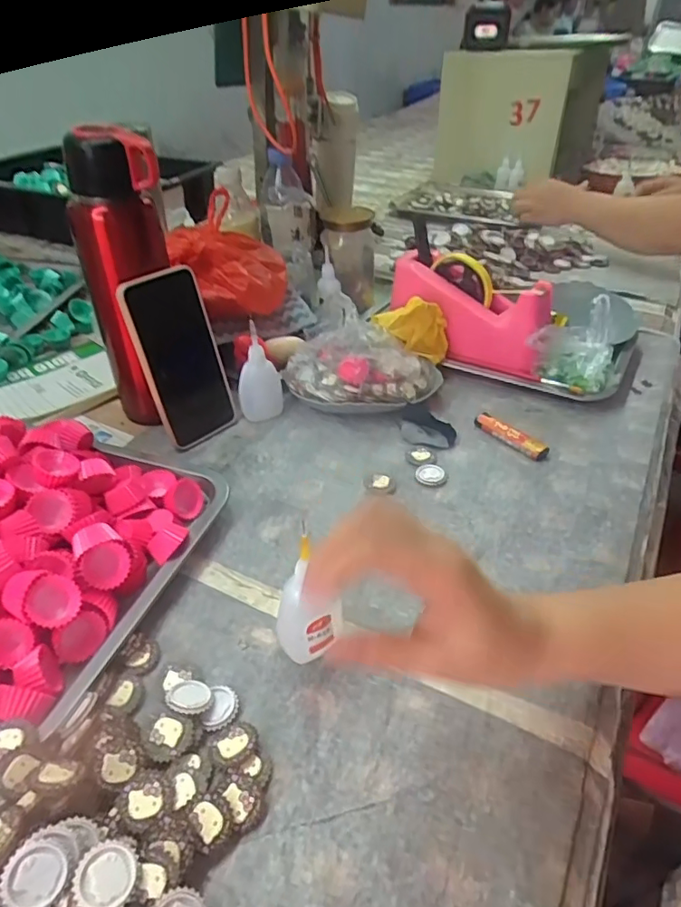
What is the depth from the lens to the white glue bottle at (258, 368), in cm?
57.5
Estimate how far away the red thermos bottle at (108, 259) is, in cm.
52.4
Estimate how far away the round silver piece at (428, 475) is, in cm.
52.0
